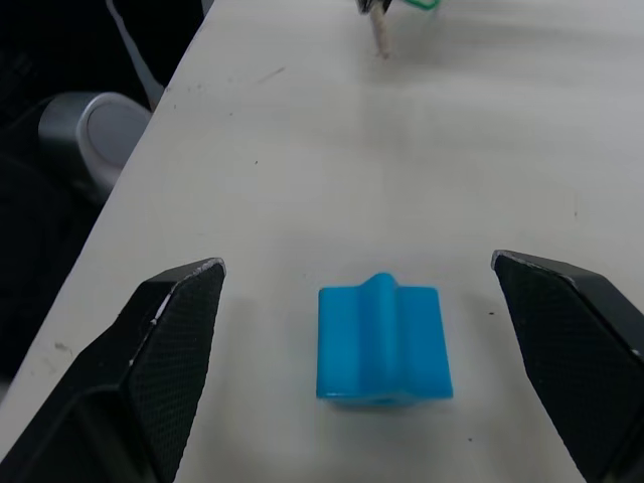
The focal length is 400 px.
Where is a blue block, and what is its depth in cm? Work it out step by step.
Pixel: (380, 339)
Endpoints: (318, 339), (444, 339)
Size in the image = 444 − 318 = 126 px
Real size ≈ 3.0 cm
Distance from the camera = focal length × real size / size in the image = 400 × 3.0 / 126 = 9.5 cm
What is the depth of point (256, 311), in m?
0.120
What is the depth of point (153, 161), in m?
0.153
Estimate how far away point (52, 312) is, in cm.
12.4
